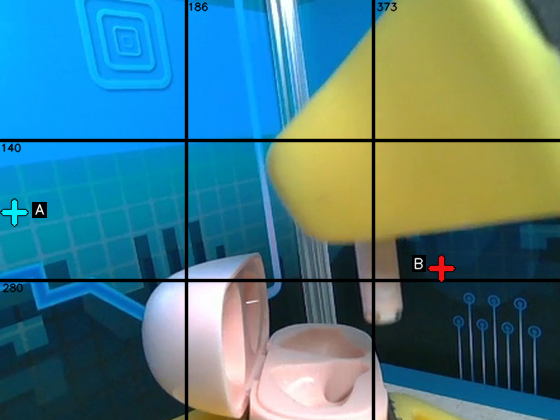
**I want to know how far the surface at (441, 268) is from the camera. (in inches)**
28.8 inches

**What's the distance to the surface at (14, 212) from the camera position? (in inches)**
21.1 inches

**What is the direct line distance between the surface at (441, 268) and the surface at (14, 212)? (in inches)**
22.2 inches

